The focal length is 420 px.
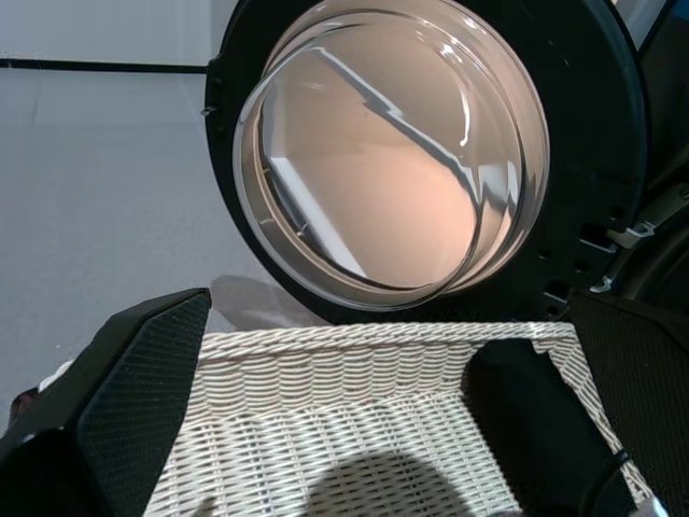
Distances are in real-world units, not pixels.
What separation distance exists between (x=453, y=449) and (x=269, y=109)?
32.2cm

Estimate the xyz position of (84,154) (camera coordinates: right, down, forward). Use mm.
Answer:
(-613, -264, 1010)

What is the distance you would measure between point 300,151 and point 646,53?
0.287 meters

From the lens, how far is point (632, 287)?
0.363 meters

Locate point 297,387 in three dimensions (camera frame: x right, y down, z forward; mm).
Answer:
(-27, 79, 272)

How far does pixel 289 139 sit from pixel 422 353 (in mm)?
230

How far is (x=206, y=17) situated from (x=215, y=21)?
0.033 meters

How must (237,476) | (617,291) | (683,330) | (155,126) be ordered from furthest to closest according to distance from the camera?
(155,126) → (617,291) → (237,476) → (683,330)

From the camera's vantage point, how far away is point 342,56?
1.115 ft

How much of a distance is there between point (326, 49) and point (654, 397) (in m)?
0.336

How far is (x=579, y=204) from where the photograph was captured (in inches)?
12.93

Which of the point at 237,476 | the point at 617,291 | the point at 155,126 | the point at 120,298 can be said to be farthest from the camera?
the point at 155,126

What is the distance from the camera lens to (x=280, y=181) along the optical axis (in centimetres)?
42.2

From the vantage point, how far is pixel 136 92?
1286 mm

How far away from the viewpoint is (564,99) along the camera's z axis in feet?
0.974

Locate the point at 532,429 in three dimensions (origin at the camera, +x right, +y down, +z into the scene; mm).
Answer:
(138, 118, 300)

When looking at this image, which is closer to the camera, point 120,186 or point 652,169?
point 652,169

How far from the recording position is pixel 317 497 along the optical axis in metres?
0.263

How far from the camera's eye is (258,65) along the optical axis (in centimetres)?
38.8

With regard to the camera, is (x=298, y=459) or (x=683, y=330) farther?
(x=298, y=459)

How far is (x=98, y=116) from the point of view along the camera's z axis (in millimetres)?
1142

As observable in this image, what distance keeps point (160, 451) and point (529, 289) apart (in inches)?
14.36

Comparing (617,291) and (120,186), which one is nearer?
(617,291)
